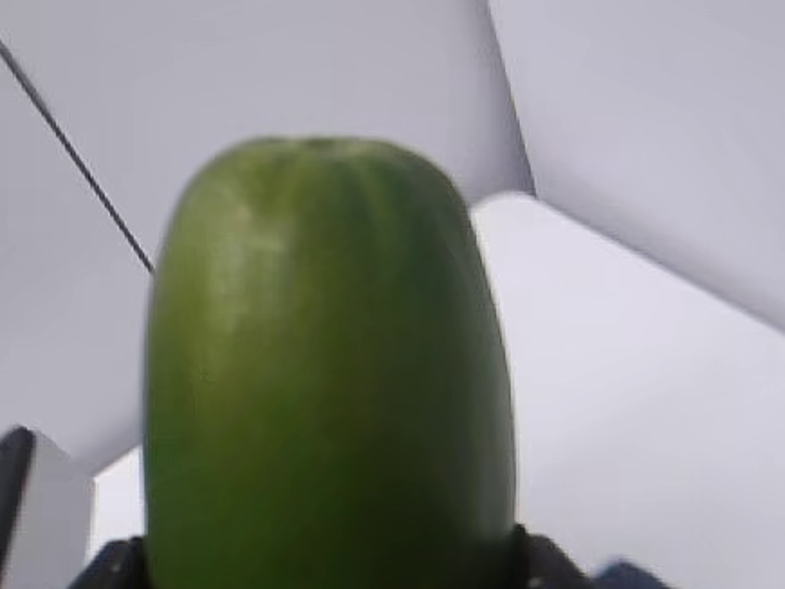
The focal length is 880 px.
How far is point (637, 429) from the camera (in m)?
0.582
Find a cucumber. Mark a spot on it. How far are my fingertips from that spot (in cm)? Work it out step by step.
Where the fingertips would meet: at (325, 586), depth ~ 12.1 cm
Cucumber: at (332, 438), depth ~ 8.9 cm
Forward = object depth - fingertip depth = 8.9 - 12.1 = -3.2 cm
Right of the fingertips ~ 0.1 cm
Down from the fingertips ~ -2.2 cm
Total distance = sqrt(forward**2 + right**2 + down**2) = sqrt((-3.2)**2 + 0.1**2 + (-2.2)**2) = 3.9 cm
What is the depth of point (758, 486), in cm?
52.0
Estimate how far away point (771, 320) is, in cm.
60.6
